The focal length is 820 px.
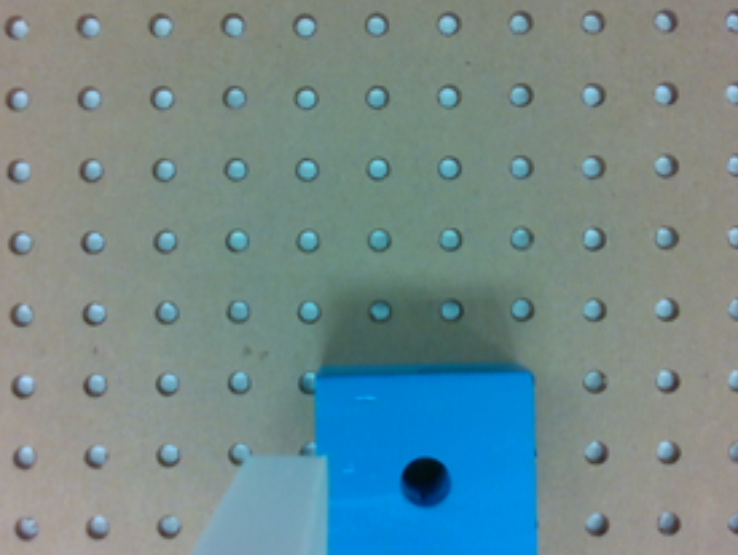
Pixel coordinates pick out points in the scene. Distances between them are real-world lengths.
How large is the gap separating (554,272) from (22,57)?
202 millimetres

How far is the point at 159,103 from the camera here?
0.955 ft

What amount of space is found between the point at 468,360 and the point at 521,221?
53mm

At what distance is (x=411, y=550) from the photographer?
0.265m

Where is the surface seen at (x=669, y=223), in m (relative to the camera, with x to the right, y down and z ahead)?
(0.106, -0.019, 0.292)

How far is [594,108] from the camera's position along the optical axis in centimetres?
29.1

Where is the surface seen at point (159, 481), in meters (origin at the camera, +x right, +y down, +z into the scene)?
(-0.074, 0.072, 0.295)

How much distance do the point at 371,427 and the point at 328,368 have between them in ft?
0.092

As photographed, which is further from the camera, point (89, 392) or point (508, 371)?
point (89, 392)

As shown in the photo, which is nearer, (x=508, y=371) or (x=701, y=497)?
(x=508, y=371)

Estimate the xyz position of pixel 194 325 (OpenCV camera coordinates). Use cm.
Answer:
(-6.2, 1.7, 29.3)

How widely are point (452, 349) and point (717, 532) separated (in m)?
0.114

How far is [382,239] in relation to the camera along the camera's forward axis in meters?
0.294

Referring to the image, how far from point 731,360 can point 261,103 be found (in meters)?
0.189

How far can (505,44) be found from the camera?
290mm

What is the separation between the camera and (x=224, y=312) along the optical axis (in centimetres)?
29.3

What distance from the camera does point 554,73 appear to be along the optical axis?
0.290m

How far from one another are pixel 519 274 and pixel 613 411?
0.193 feet

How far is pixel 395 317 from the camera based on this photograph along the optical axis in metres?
0.293

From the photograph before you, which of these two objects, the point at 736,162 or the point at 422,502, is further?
the point at 736,162

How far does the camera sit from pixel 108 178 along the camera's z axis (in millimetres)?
292
